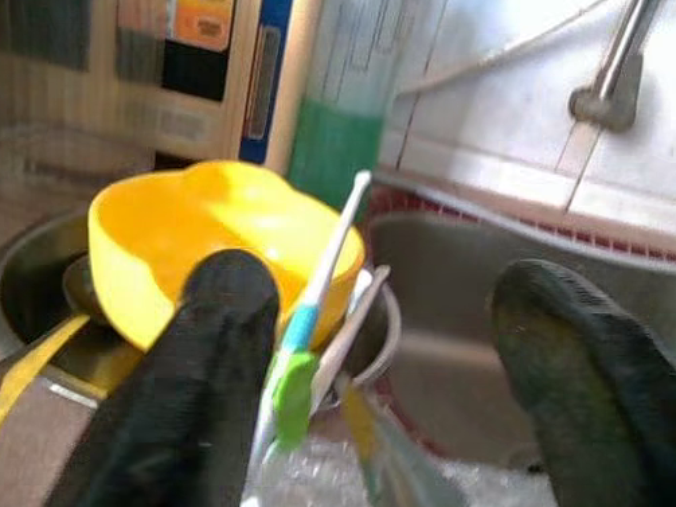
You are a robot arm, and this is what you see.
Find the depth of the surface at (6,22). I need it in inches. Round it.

11 inches

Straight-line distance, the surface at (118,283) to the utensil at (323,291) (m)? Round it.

0.07 meters

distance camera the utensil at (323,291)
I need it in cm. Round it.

18 centimeters

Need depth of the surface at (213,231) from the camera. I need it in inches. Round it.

10 inches

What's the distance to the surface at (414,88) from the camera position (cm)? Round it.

51 centimeters

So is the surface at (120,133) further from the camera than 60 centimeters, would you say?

No

